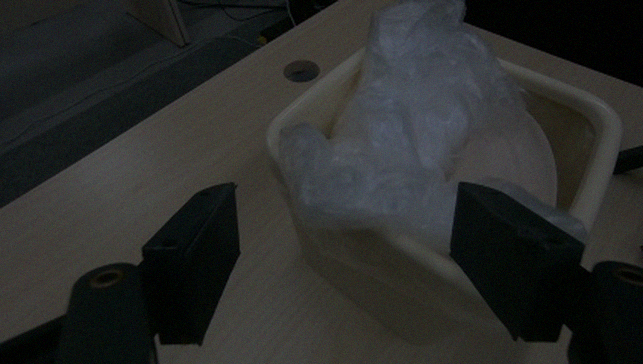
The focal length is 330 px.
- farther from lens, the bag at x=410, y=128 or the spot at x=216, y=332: The spot at x=216, y=332
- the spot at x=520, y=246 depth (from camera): 0.071 m
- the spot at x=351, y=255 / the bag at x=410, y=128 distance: 0.075 m
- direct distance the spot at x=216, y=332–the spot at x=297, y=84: 0.309 m
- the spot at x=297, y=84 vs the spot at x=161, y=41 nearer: The spot at x=297, y=84
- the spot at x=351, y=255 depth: 0.173 m
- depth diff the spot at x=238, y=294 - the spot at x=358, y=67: 0.058 m
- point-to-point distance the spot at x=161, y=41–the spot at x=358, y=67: 1.733 m
